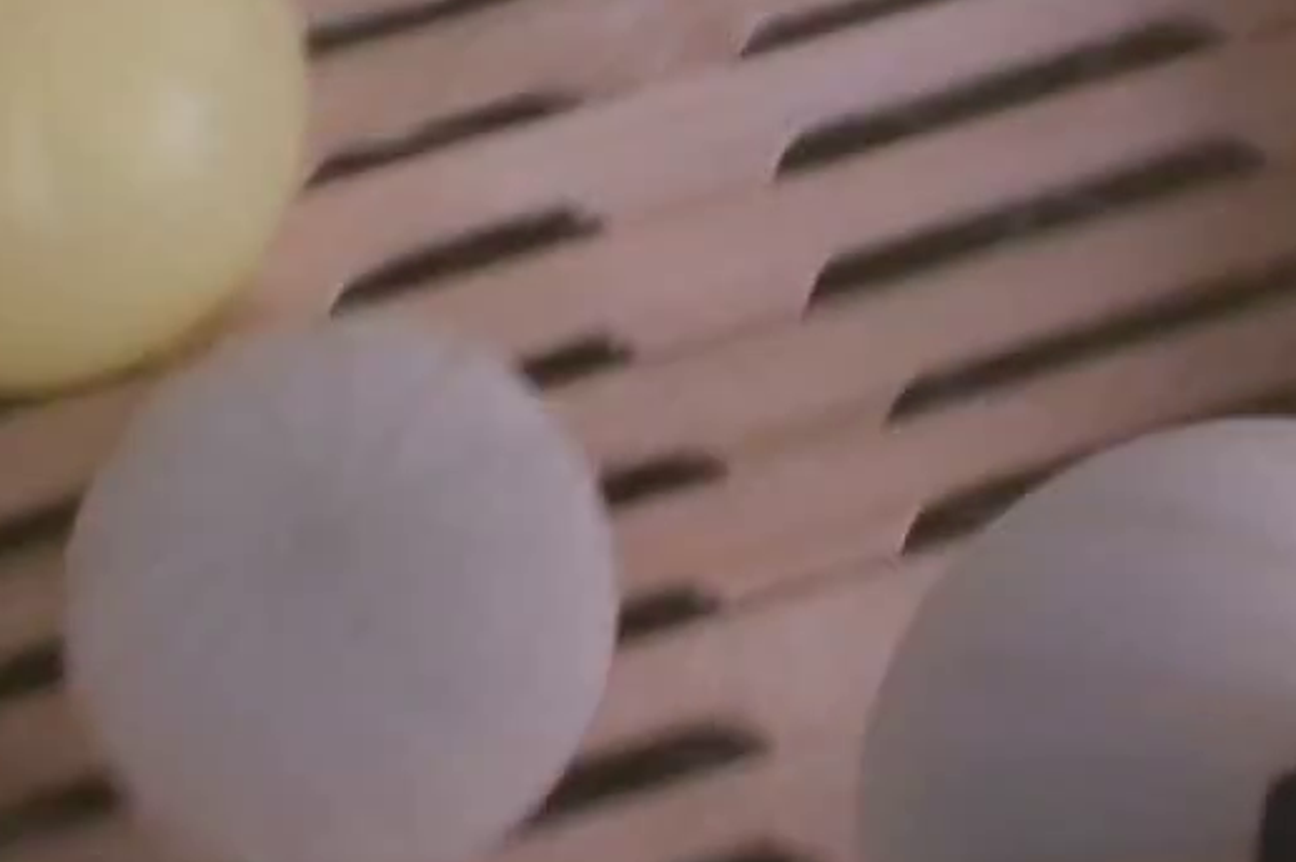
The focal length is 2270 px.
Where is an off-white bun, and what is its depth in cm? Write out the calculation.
Pixel: (347, 575)
Edges: (68, 608), (615, 608)
Apparent span = 615 − 68 = 547 px
Physical span ≈ 5.0 cm
Distance from the camera = focal length × physical span ÷ apparent span = 2270 × 5.0 ÷ 547 = 20.7 cm
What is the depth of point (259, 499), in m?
0.20
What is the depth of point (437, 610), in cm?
19.8
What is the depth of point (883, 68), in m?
0.24
